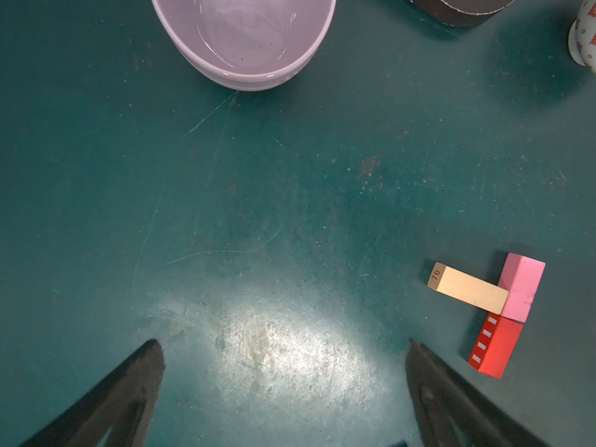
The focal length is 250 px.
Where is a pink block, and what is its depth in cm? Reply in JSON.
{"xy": [522, 288], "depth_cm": 24.3}
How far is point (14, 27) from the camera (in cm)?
19.3
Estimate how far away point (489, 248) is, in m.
0.251
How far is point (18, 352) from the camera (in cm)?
21.4
